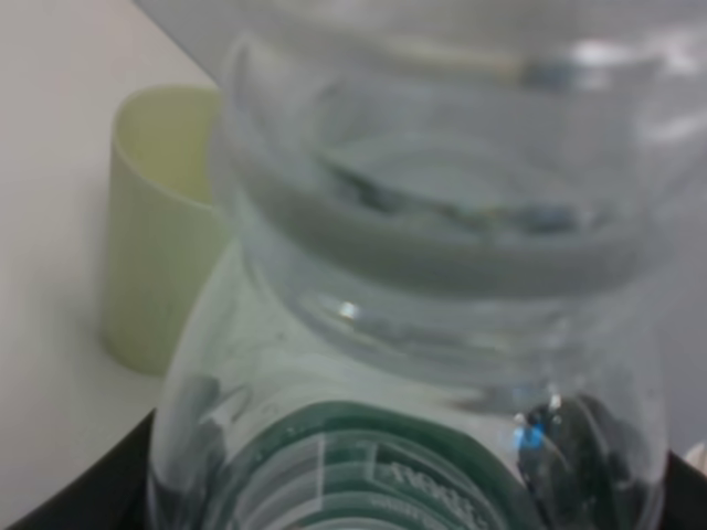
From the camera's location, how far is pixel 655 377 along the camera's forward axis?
1.153 ft

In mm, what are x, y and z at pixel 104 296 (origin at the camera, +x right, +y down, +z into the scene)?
(-108, 12, 294)

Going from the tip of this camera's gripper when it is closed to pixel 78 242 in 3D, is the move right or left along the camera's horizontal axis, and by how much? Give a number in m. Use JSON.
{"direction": "left", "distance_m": 0.144}

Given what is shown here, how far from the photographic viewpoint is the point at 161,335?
28.6 centimetres

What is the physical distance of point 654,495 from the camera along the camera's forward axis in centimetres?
10.3

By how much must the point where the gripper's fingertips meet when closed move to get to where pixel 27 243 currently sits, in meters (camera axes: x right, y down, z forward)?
(-0.164, -0.043, 0.211)

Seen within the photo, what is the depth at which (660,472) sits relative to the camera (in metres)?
0.10

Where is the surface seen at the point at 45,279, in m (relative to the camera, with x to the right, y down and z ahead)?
(-0.145, 0.005, 0.319)

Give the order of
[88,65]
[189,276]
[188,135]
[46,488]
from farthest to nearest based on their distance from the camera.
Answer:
1. [88,65]
2. [188,135]
3. [189,276]
4. [46,488]

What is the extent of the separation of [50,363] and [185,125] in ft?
0.40

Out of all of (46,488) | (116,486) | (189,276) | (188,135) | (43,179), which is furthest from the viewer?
(43,179)

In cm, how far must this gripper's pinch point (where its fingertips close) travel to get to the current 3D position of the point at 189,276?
16.5

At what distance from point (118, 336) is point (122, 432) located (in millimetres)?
197

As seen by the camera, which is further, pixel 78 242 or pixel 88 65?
pixel 88 65

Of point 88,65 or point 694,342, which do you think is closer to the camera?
point 694,342

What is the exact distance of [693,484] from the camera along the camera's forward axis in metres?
0.09

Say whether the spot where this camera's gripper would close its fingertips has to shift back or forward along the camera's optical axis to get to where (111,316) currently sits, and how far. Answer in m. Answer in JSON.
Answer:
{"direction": "forward", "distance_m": 0.172}

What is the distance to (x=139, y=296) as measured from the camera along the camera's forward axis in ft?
0.90

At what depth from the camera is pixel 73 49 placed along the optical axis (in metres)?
0.48

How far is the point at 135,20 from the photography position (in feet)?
1.78

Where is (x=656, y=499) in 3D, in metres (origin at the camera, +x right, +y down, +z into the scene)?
(0.046, 0.035, 0.102)

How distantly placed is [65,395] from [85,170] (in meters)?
0.15

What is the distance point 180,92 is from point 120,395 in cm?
21.9

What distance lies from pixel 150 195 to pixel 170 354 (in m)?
0.08

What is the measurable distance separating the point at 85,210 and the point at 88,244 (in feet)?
0.09

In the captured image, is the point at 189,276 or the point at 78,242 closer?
the point at 189,276

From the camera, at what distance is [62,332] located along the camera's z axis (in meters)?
0.30
